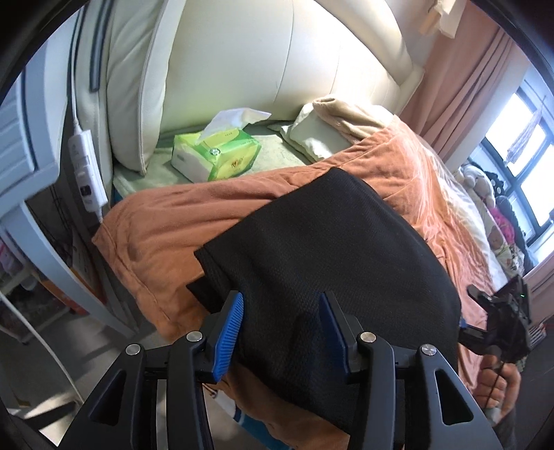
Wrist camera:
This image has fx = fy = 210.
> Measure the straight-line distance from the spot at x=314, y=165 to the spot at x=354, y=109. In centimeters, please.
Estimated: 17.7 centimeters.
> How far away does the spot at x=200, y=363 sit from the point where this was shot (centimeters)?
Its depth is about 6.1 centimeters.
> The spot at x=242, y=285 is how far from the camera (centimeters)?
14.0 centimeters from the camera.
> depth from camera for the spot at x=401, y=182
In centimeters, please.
It's about 40.8 centimeters away.
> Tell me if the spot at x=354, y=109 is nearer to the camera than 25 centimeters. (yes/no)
no
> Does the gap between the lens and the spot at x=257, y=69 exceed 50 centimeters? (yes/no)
no
